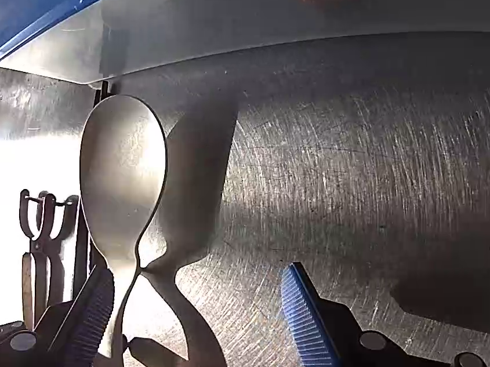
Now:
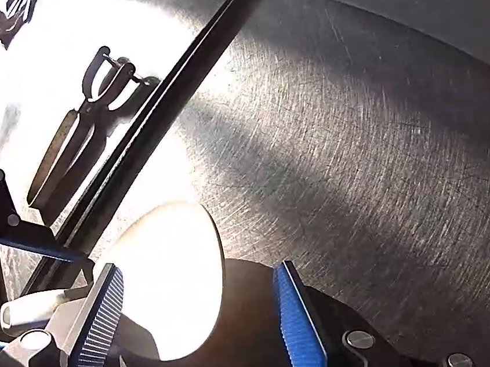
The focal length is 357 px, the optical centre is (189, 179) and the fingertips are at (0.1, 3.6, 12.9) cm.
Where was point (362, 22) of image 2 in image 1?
[196, 68]
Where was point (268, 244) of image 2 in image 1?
[213, 270]
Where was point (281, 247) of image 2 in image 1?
[222, 266]
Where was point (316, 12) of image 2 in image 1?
[161, 80]
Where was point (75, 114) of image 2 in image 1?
[28, 256]
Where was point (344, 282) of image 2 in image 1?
[278, 263]
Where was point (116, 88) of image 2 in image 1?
[49, 219]
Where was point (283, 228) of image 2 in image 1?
[216, 252]
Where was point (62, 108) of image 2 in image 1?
[16, 258]
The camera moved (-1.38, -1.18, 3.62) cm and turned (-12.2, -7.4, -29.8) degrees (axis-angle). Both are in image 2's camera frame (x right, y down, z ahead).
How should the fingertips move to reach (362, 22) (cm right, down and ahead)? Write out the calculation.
Match in image 1: (196, 68)
Lens distortion: too large to triangulate
Depth by eye ~ 14.3 cm
Right of the camera ~ 8.2 cm
Down from the camera ~ -7.4 cm
Offset = (right, down, depth) - fingertips = (8.2, -7.4, 14.3) - (0.1, 3.6, 12.9) = (8.1, -11.0, 1.4) cm
If I closed now, would that point be between the fingertips? no
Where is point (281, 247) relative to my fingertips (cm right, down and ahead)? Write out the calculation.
Match in image 1: (222, 266)
Lens distortion: too large to triangulate
Depth by eye ~ 14.2 cm
Right of the camera ~ 3.8 cm
Down from the camera ~ 2.8 cm
Offset = (right, down, depth) - fingertips = (3.8, 2.8, 14.2) - (0.1, 3.6, 12.9) = (3.7, -0.8, 1.3) cm
If I closed now, would that point be between the fingertips? maybe
